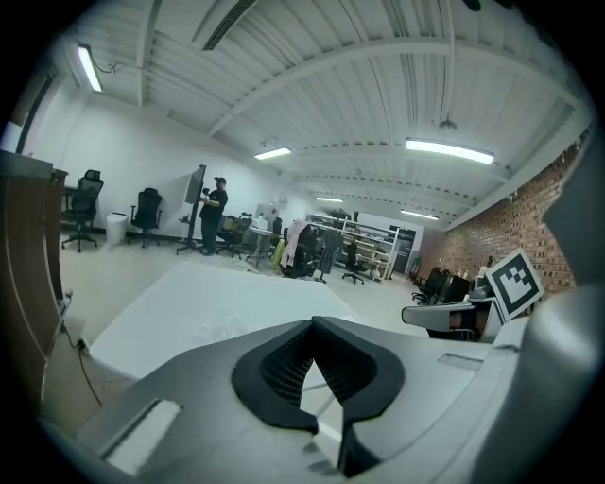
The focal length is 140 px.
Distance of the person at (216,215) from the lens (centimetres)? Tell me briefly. The distance between the lens and the person at (216,215) is 251.5 centimetres.
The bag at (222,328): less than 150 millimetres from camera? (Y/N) N
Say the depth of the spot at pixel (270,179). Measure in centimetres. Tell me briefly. The distance from the camera to the spot at pixel (270,179) is 427.8 centimetres.
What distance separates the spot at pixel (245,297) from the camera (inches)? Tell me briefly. From the lens, the spot at pixel (245,297) is about 19.3 inches away.
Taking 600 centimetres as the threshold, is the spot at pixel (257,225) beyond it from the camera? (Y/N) N
